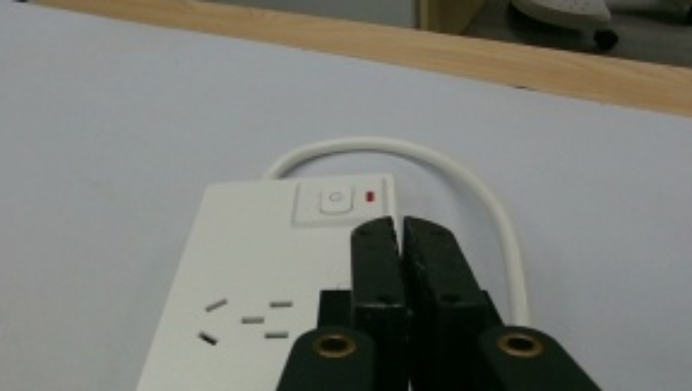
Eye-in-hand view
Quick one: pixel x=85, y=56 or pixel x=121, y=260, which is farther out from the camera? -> pixel x=85, y=56
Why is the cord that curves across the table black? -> The cord curving across the table is actually white, not black.
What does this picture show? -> A black two-fingered gripper is over a white power strip with a curved cord, on a pale tabletop with a wood-coloured edge.
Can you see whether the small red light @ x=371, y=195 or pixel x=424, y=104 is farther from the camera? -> pixel x=424, y=104
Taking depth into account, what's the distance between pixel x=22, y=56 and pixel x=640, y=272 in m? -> 0.457m
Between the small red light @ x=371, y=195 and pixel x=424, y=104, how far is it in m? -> 0.116m
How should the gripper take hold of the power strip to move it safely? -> By the sides of its casing, not the cord.
